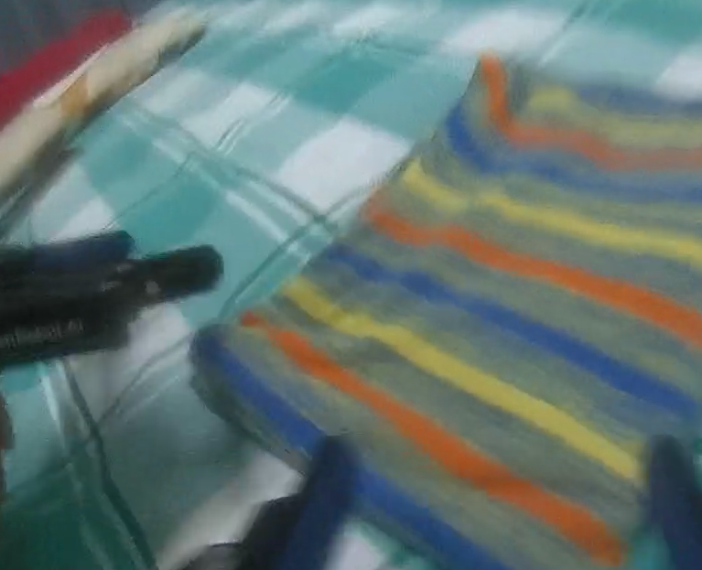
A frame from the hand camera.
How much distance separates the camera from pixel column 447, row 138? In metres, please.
0.264
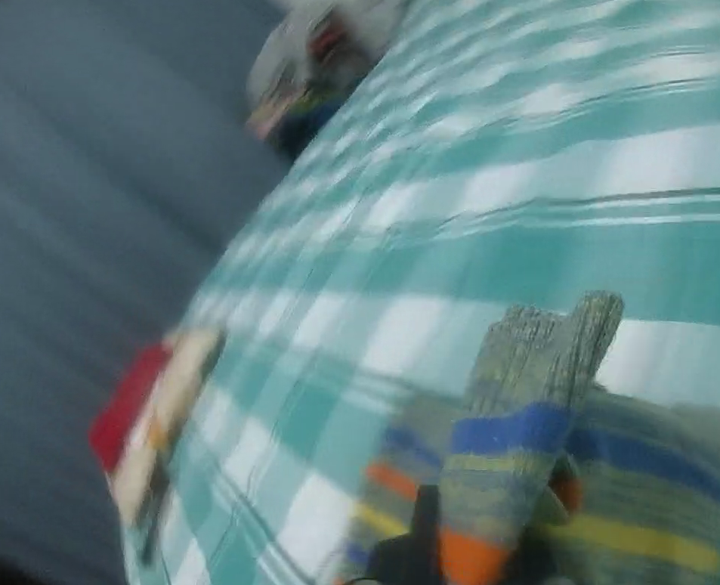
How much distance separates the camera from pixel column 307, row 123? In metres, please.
1.994
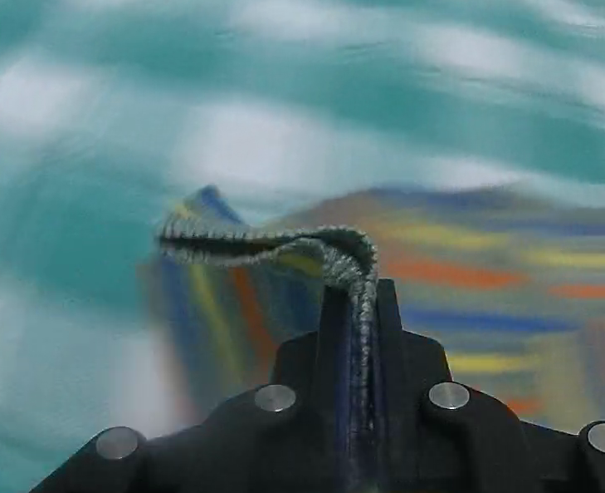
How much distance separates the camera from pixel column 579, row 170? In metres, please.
0.369
